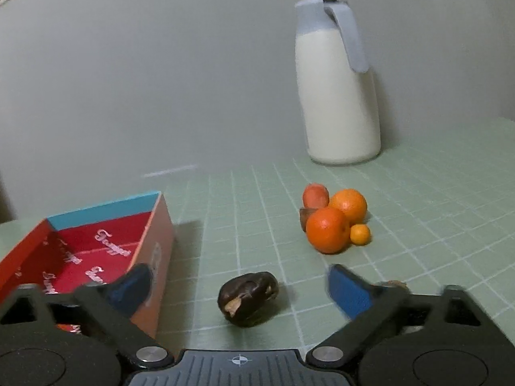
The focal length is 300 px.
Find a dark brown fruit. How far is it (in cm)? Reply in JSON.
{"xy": [243, 297], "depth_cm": 18.5}
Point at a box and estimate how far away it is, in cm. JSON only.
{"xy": [69, 250], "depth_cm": 33.9}
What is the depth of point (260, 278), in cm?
19.2
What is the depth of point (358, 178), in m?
0.391
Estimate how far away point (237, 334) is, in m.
0.191
